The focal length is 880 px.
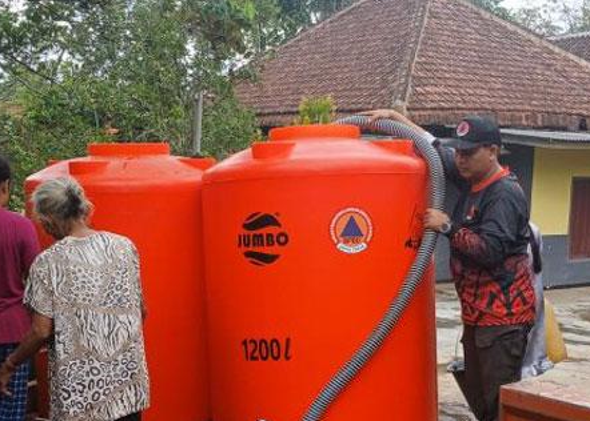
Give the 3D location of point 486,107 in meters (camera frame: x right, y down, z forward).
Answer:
(2.76, -1.49, 12.86)

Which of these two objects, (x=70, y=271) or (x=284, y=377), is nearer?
(x=70, y=271)

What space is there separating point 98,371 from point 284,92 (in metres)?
11.9

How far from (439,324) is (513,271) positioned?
5597 mm

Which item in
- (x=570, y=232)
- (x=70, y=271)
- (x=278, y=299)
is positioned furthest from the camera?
(x=570, y=232)

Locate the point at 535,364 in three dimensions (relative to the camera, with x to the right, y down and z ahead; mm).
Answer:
(1301, 834, 4757)

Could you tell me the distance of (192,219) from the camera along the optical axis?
4690mm

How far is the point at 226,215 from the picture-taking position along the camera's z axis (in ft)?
14.0

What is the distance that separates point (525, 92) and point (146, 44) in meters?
8.24

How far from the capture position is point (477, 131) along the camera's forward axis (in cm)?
434

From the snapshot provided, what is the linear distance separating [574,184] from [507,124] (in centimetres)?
172

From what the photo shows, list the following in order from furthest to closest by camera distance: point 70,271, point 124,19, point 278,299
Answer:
1. point 124,19
2. point 278,299
3. point 70,271

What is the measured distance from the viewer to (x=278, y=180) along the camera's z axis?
13.4 feet

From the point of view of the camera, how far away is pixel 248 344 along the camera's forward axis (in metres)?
4.22

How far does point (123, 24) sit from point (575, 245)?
9230 millimetres

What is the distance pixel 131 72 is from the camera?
753 centimetres

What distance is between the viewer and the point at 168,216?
4626 millimetres

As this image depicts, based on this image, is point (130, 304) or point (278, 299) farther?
point (278, 299)

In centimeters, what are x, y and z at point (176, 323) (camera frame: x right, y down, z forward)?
(-63, 60, 466)

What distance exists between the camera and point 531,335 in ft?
15.5

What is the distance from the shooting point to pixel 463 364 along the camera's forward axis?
4919 millimetres

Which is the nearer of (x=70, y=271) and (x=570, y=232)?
(x=70, y=271)

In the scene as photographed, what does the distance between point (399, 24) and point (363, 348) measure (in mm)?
11728
